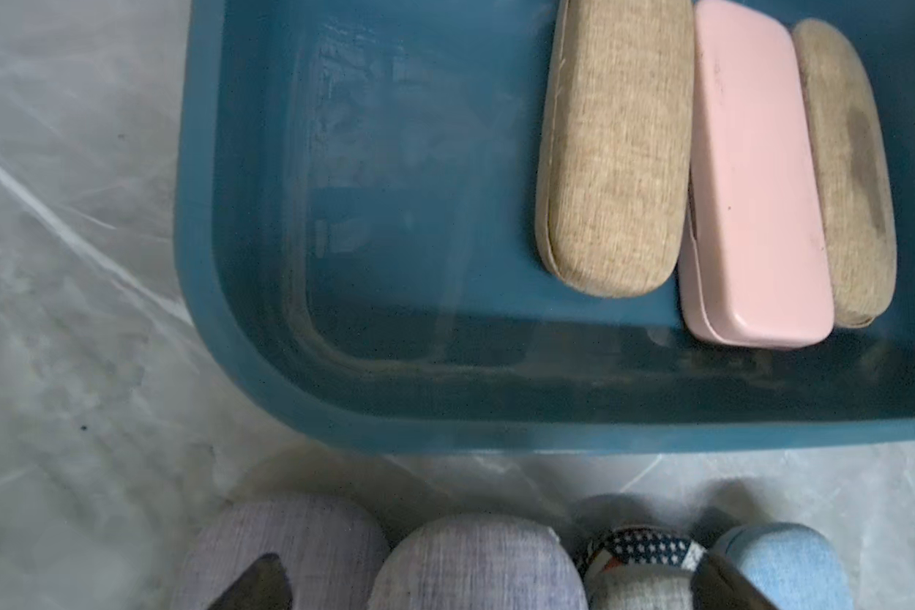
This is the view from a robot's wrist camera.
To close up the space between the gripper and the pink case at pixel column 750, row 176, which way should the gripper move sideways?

right

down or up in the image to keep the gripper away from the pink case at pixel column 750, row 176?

down

